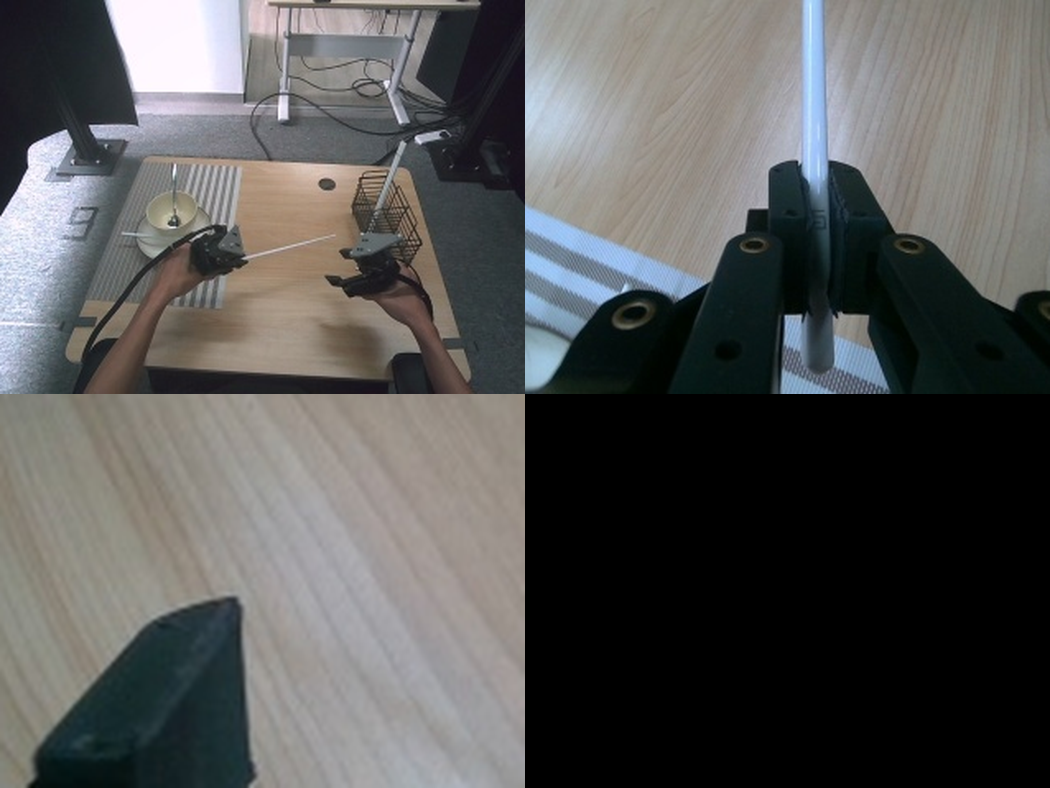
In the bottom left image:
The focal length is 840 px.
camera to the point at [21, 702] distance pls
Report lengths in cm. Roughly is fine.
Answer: 22 cm
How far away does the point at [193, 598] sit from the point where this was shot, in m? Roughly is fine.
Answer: 0.24 m
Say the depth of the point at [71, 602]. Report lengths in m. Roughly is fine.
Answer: 0.24 m
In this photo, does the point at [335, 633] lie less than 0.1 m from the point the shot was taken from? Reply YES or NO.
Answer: NO
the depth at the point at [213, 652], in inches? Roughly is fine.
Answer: 4 in
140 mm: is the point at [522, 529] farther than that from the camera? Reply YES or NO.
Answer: YES
